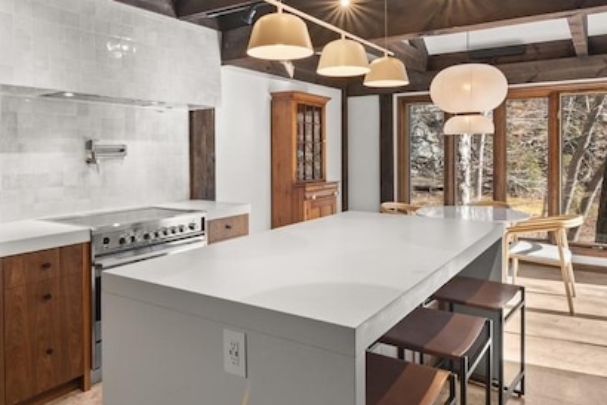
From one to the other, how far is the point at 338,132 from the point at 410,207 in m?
2.22

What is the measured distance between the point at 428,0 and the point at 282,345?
10.9 ft

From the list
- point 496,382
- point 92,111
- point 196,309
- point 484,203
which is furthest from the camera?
point 484,203

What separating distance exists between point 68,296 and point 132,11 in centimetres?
210

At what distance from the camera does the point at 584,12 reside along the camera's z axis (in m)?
3.34

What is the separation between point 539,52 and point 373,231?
4314 mm

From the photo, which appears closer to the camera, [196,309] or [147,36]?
[196,309]

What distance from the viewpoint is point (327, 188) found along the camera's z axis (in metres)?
5.91

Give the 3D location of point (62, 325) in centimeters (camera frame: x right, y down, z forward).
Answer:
(-134, 69, 284)

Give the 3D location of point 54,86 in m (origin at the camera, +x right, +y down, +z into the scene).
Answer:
(-1.55, -0.73, 3.11)

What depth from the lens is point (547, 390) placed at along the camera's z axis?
9.51 feet

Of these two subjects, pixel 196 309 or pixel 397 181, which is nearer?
pixel 196 309

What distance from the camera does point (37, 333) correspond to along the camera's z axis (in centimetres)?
272

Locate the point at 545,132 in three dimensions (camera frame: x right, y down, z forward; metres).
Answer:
(2.86, -0.84, 5.86)

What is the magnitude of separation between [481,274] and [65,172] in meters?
2.87

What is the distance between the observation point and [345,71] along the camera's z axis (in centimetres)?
261

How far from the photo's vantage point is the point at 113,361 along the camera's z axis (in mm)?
1667

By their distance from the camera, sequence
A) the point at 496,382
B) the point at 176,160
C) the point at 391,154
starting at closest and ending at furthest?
the point at 496,382 < the point at 176,160 < the point at 391,154

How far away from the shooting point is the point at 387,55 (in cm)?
295

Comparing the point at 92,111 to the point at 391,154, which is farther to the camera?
the point at 391,154

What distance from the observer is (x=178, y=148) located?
176 inches

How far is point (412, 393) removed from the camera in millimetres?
1568

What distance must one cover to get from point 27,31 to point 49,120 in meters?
0.65
